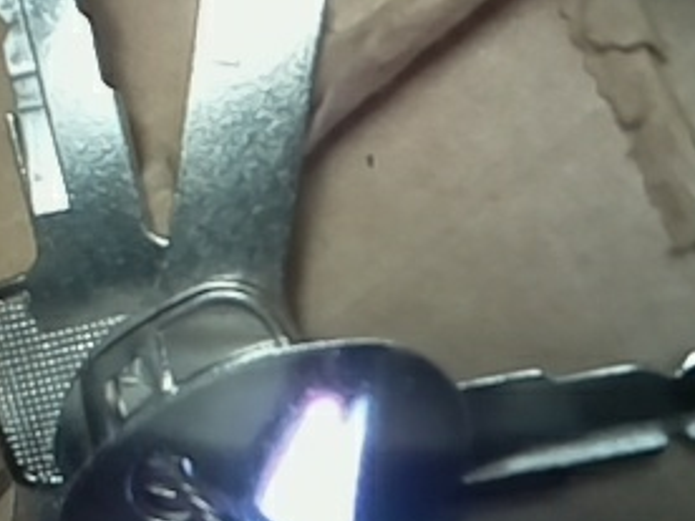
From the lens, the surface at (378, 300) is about 67 millimeters away.
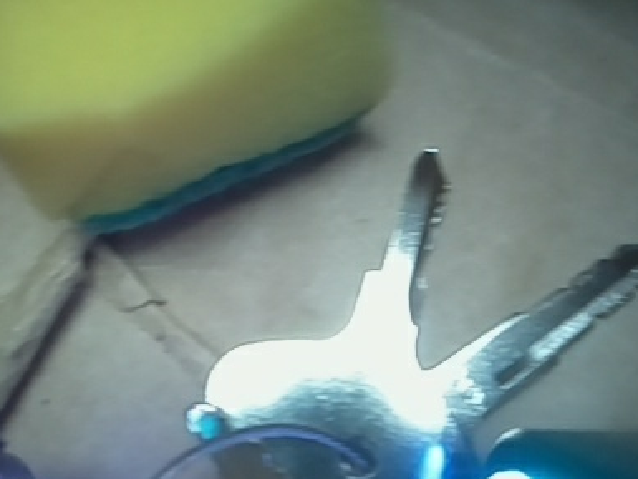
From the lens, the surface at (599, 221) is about 84 millimeters away.
